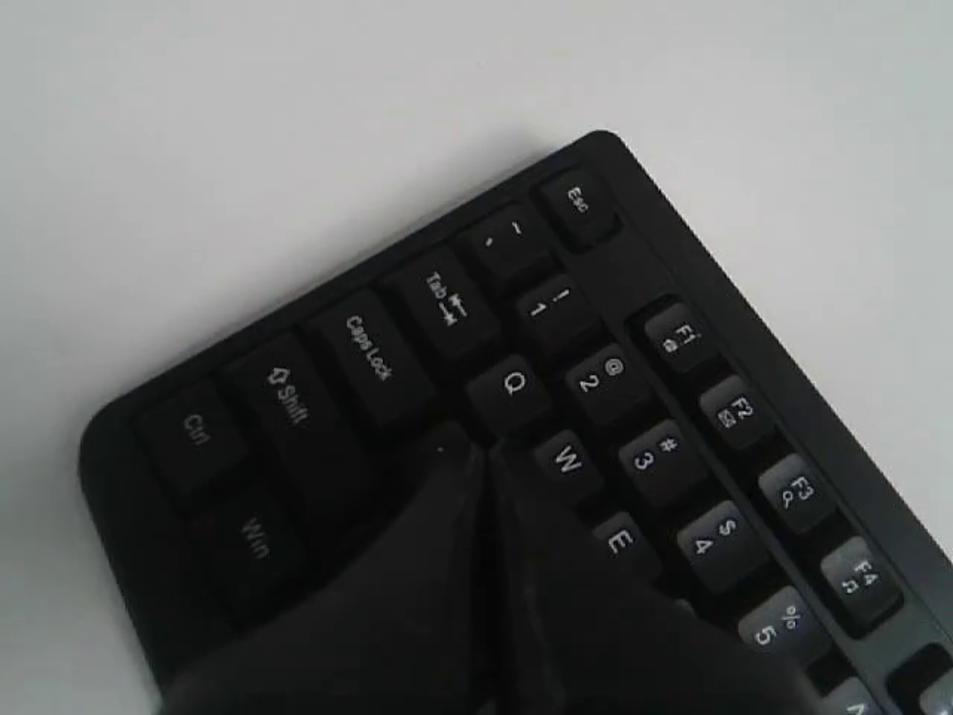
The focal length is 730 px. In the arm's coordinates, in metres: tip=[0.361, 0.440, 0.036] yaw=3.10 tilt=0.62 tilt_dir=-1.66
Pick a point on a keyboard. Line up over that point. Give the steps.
Keyboard: pixel (557, 316)
Going straight down, the gripper lands at: (470, 531)
Gap right in the image ≈ 0.017 m
Gap up in the image ≈ 0.045 m
Image right, in the arm's axes = (cos(yaw), sin(yaw)) = (cos(3.10), sin(3.10)) = (-0.999, 0.042)
Image up, in the arm's axes = (-sin(yaw), cos(yaw)) = (-0.042, -0.999)
Move = gap right × image right + gap up × image up = 0.017 × (-0.999, 0.042) + 0.045 × (-0.042, -0.999) = (-0.019, -0.044) m
Target = tip + move = (0.361, 0.440) + (-0.019, -0.044) = (0.342, 0.396) m
Distance to move = √((-0.019)² + (-0.044)²) = 0.048 m
Lined up already (within 0.02 m)? 0.048 ≥ 0.02, so no
